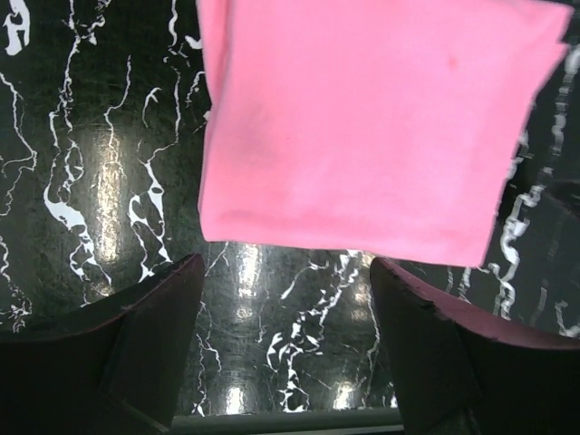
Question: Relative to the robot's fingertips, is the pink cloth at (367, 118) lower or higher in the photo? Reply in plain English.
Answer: The pink cloth at (367, 118) is higher in the photo.

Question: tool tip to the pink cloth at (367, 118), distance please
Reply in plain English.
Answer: Straight-line range from the fingertips to the pink cloth: 6.2 inches.

